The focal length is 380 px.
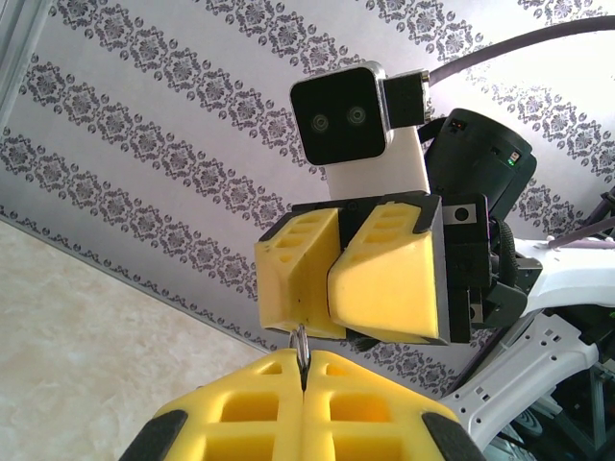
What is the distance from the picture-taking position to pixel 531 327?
0.441 metres

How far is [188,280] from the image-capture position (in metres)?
0.719

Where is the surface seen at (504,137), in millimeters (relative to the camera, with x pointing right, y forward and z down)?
(120, 221, -57)

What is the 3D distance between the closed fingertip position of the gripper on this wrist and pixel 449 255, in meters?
0.107

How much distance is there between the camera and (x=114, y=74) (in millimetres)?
611

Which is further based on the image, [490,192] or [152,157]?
[152,157]

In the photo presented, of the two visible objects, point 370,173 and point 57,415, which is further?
point 57,415

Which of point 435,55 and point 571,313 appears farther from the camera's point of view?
point 435,55

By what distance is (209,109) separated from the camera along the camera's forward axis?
0.632m

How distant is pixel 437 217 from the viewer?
5.47 inches

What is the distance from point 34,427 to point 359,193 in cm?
37.8

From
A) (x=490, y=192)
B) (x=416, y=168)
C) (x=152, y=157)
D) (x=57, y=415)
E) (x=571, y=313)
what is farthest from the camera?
(x=152, y=157)

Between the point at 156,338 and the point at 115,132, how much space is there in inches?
13.92

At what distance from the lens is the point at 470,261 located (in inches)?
6.68

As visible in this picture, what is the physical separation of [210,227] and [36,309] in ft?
0.976

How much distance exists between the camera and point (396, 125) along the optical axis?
177 mm

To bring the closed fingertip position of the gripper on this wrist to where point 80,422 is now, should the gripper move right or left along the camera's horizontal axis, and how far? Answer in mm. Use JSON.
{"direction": "left", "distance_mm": 224}

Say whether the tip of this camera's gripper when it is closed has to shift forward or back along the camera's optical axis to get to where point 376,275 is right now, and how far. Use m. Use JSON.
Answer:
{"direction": "forward", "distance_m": 0.019}

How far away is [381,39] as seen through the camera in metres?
0.610

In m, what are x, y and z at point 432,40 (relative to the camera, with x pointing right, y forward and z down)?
(0.216, 0.613, -0.316)

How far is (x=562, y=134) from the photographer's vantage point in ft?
2.190

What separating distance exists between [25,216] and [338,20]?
0.641m

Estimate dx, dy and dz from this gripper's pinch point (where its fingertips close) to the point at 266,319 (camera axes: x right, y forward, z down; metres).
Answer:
(-0.013, 0.039, -0.004)

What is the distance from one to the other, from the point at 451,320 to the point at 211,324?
0.636 m

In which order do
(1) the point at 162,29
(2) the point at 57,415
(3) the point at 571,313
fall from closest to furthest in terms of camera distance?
1. (2) the point at 57,415
2. (3) the point at 571,313
3. (1) the point at 162,29

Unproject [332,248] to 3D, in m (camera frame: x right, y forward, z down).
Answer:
(0.013, 0.156, 0.006)

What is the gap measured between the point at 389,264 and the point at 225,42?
1.973ft
